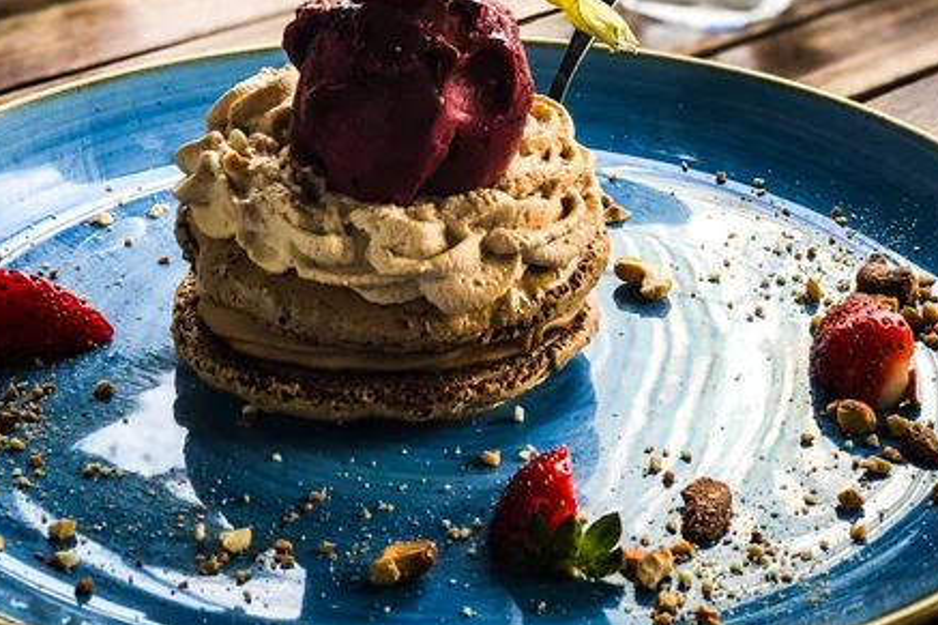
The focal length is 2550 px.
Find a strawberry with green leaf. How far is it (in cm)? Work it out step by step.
Pixel: (552, 522)
Opposite edges: (509, 482), (610, 574)
Apparent size = √((610 − 509)² + (574 − 482)²) = 137 px
Physical size ≈ 2.5 cm
Depth = focal length × physical size / apparent size = 2550 × 2.5 / 137 = 46.5 cm
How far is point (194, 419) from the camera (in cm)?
50.3
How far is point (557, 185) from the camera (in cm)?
53.9
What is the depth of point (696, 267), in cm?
56.2
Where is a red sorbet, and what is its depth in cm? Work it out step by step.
Pixel: (408, 91)
Opposite edges: (297, 93), (533, 86)
Apparent size = √((533 − 297)² + (93 − 86)²) = 236 px
Physical size ≈ 4.8 cm
Depth = focal length × physical size / apparent size = 2550 × 4.8 / 236 = 51.9 cm
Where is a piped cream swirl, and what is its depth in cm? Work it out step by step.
Pixel: (389, 235)
Opposite edges: (179, 183), (595, 235)
Apparent size = √((595 − 179)² + (235 − 183)²) = 419 px
Physical size ≈ 8.5 cm
Depth = focal length × physical size / apparent size = 2550 × 8.5 / 419 = 51.7 cm
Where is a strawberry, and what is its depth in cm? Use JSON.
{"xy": [16, 321], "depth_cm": 51.0}
